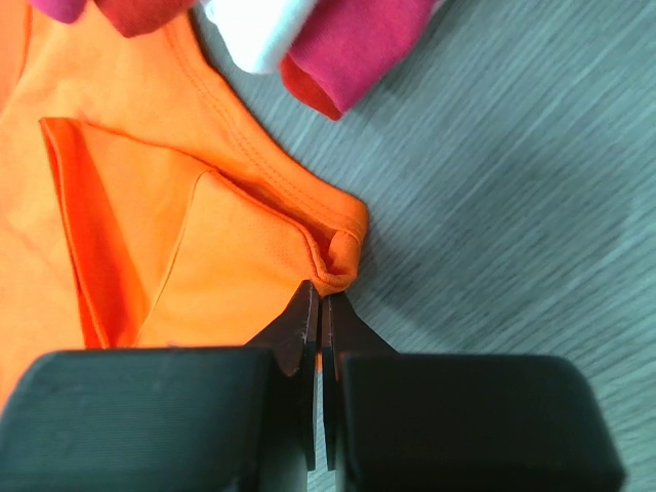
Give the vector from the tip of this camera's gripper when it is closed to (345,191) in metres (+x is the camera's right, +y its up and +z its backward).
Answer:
(0.009, 0.039, -0.004)

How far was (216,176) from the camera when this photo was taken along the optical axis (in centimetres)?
18.1

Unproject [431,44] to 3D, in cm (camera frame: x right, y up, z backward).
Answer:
(3.2, 6.4, -12.6)

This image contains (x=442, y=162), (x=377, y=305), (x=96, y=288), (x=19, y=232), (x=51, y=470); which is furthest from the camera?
(x=19, y=232)

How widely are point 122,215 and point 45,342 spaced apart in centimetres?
21.0

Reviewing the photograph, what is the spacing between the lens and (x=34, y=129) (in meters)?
0.29

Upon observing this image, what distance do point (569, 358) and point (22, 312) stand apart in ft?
1.42

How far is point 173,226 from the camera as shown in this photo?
0.680 feet

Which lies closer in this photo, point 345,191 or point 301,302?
point 301,302

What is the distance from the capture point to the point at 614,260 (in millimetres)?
106

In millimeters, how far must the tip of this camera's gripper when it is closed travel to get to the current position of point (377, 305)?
22

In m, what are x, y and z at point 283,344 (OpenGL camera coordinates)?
(-0.010, -0.022, -0.088)

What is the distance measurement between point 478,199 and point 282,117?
0.284 feet

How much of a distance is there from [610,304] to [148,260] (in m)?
0.21

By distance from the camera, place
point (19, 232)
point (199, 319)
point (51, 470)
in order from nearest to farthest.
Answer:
1. point (51, 470)
2. point (199, 319)
3. point (19, 232)

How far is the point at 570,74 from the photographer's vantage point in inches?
4.17

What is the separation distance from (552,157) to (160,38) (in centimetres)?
18.5

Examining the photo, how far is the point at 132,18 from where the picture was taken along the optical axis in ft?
0.31

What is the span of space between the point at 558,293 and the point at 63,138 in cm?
26.3

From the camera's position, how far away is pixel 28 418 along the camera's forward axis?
31 millimetres

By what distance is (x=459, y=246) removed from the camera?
13.1 cm

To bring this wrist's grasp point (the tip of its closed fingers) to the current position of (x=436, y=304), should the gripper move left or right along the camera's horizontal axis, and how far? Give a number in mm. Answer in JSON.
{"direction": "right", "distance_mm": 40}

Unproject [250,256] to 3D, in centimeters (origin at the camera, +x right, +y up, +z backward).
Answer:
(-3.4, -0.5, -17.4)

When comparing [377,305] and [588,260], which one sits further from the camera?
[377,305]

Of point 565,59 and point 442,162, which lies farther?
point 442,162

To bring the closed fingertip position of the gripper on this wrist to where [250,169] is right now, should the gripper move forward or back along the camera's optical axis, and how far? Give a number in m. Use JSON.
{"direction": "forward", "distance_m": 0.025}

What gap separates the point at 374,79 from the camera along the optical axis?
4.11 inches
